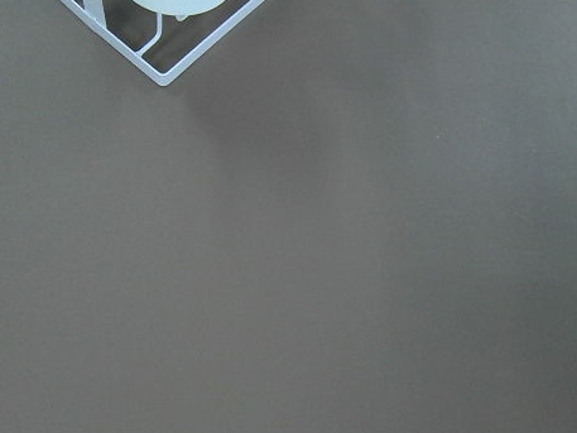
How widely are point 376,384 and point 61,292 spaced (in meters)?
0.213

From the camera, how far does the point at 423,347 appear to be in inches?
15.81

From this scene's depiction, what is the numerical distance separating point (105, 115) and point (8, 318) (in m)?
0.151

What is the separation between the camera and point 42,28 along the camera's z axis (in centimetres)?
42.8

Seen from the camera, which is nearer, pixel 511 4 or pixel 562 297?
pixel 562 297

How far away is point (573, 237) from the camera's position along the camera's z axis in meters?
0.457

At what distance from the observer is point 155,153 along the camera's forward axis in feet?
1.353

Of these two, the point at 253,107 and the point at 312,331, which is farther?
the point at 253,107

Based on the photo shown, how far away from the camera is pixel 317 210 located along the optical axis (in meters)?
0.421

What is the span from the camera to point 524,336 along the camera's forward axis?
0.420 meters

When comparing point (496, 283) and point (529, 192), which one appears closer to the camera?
point (496, 283)

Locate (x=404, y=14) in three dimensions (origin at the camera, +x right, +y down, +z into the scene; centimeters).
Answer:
(9.7, -16.8, 49.8)

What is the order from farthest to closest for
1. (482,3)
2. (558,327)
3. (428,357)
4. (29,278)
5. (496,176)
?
1. (482,3)
2. (496,176)
3. (558,327)
4. (428,357)
5. (29,278)

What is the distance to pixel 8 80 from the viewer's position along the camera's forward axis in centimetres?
40.9

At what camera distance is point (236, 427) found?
1.182 feet

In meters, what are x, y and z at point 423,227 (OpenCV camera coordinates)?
(0.100, 0.008, 0.434)

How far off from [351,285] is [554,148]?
0.216 metres

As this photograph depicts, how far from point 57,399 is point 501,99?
1.317 feet

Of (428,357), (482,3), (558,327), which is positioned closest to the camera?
(428,357)

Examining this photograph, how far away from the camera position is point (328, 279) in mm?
405

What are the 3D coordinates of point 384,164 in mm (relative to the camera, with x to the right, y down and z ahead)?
(72, -39, 445)

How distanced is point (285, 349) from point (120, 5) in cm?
27.7

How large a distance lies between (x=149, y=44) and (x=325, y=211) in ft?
0.571
